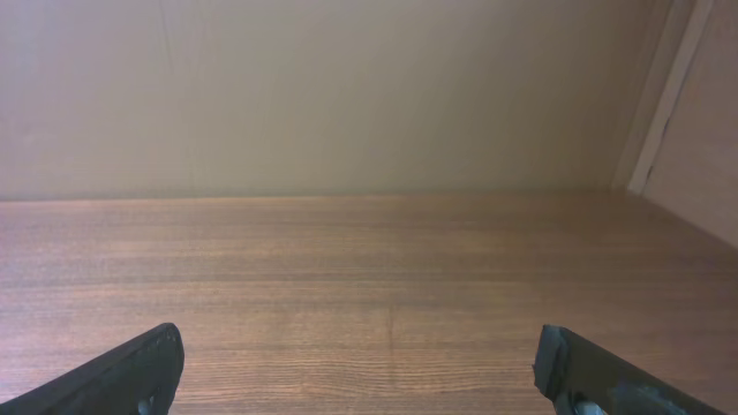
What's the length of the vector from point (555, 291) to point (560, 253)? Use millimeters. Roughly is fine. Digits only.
89
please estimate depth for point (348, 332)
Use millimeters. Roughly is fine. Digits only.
349
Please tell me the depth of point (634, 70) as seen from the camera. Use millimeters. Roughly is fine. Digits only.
589
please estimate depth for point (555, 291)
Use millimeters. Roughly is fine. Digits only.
409
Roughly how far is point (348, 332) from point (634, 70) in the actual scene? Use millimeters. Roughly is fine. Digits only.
605
